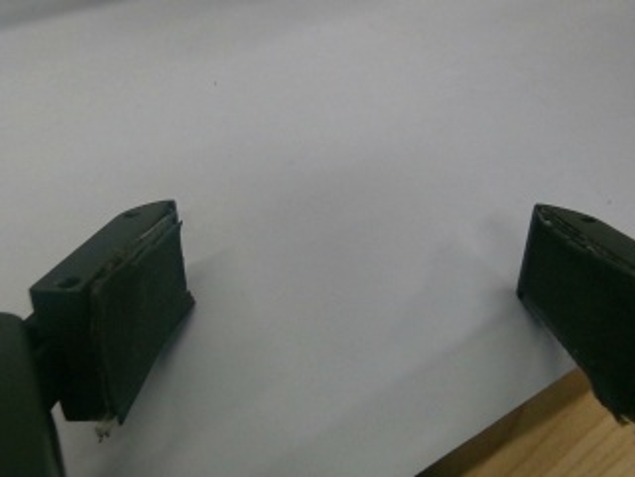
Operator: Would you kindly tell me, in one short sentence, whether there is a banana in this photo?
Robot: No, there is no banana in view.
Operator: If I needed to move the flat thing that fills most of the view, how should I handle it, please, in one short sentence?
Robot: Please lift it gently by an edge and keep it flat, in case it creases.
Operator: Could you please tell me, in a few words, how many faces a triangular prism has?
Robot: Five faces.
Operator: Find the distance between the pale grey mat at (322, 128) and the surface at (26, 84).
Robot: 10.2 centimeters
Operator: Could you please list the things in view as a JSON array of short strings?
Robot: ["left dark gripper finger", "right dark gripper finger", "flat white or pale grey surface", "light brown wood-like surface"]
